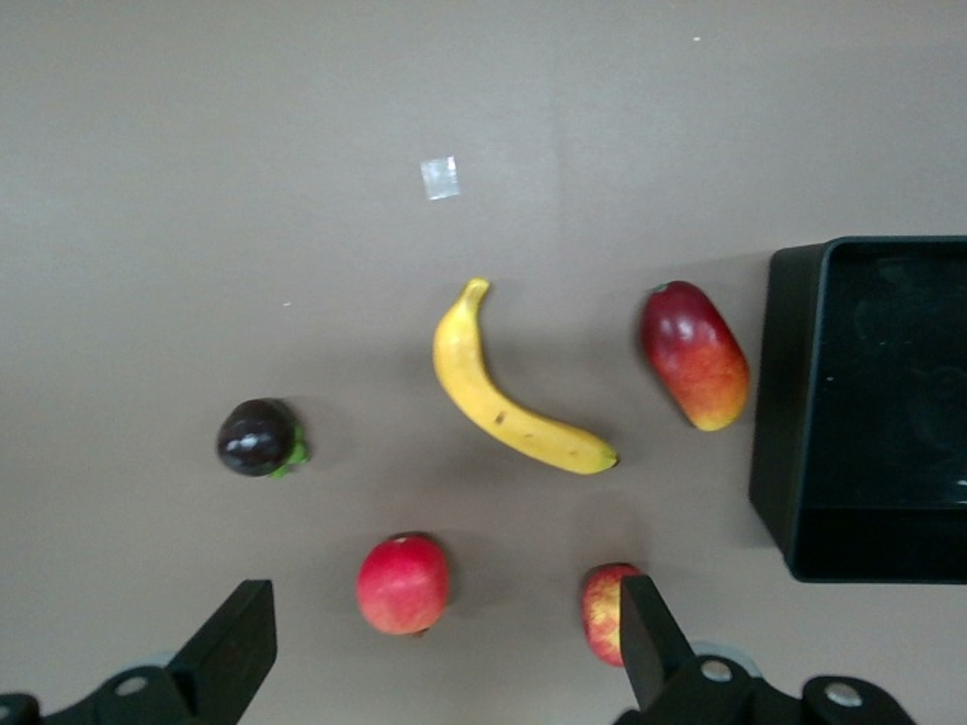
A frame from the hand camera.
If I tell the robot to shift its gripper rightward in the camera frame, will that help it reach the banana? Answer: yes
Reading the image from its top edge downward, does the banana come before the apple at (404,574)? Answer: yes
